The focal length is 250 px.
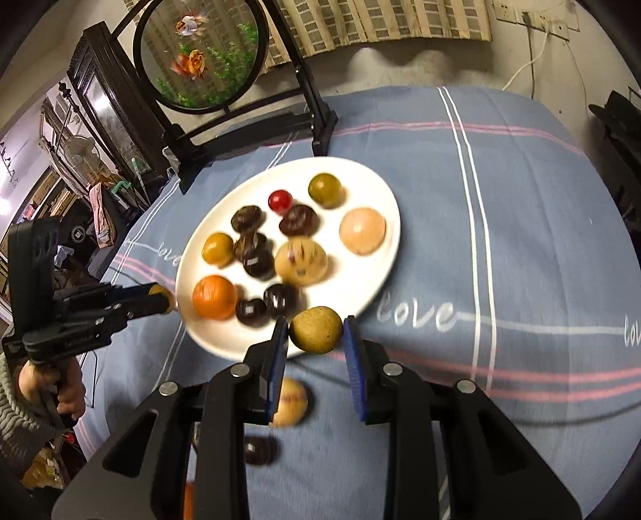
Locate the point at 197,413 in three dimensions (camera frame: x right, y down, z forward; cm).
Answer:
(-4.1, 5.1, 6.4)

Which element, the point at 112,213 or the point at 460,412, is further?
the point at 112,213

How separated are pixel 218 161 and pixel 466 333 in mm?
562

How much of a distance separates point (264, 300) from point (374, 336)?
0.315 feet

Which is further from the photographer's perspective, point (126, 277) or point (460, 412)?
point (126, 277)

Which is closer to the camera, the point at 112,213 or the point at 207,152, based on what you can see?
the point at 207,152

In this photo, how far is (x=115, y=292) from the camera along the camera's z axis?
0.174 meters

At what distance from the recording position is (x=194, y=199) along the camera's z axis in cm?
43.3

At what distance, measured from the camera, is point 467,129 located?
26.4 cm

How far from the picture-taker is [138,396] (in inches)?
8.64

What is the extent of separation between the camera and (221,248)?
26.1 centimetres

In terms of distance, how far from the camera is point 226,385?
6.8 centimetres

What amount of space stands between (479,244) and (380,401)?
6.97 inches

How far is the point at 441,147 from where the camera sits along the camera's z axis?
0.866ft

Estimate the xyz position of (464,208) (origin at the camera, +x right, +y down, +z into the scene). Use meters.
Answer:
(0.145, -0.052, 0.207)

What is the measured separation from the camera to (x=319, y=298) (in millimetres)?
215

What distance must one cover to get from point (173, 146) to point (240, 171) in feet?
0.705

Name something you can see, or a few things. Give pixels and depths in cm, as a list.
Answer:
- large pale fruit (363, 231): 20.8 cm
- yellow-green round fruit (317, 328): 11.7 cm
